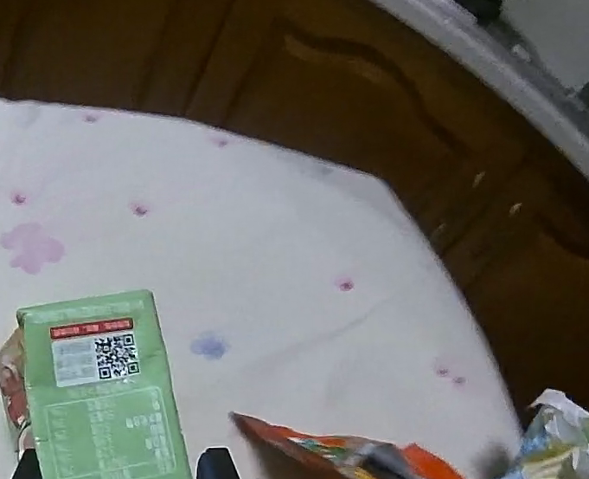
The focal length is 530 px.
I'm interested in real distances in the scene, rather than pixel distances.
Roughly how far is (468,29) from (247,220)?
59.9 centimetres

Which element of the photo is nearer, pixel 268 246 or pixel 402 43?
pixel 268 246

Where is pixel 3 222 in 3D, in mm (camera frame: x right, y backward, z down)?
(-130, -217, -11)

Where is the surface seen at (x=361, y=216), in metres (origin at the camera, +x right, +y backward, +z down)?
(0.047, -0.371, -0.017)

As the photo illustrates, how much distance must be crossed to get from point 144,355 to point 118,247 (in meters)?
0.14

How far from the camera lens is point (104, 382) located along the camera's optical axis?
4.12 inches

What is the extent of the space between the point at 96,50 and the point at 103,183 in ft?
2.24

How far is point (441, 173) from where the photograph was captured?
757 mm

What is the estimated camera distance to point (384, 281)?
0.33m

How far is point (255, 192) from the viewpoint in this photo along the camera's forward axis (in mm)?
325

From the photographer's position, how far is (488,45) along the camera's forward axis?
2.355 ft

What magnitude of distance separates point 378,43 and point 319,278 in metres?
0.52

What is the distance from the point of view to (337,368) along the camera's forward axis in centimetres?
26.1

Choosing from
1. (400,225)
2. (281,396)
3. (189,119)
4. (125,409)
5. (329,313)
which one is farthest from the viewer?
(189,119)

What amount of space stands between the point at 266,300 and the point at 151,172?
0.10 m

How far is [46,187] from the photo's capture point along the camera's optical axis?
24.5 centimetres

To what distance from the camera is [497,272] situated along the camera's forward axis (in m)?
0.79

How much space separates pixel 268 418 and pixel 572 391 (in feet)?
2.65

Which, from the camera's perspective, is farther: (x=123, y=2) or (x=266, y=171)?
(x=123, y=2)

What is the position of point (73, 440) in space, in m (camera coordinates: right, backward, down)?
(-0.044, -0.097, 0.041)

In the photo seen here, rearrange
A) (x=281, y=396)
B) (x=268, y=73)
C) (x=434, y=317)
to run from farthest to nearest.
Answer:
(x=268, y=73)
(x=434, y=317)
(x=281, y=396)

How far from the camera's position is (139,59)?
830 mm

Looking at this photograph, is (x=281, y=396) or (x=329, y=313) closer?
(x=281, y=396)
